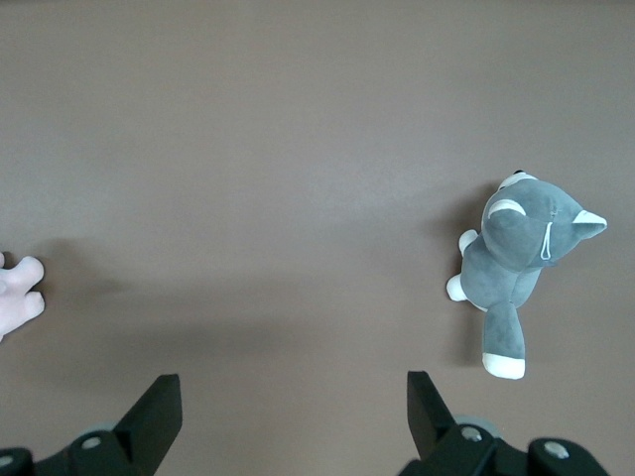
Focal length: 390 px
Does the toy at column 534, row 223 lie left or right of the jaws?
right
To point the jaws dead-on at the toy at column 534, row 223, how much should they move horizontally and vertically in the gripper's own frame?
You'd move 10.6 in right and 1.8 in up.
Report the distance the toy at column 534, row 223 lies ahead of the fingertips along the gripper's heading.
Roughly 11.6 in ahead of the tips.
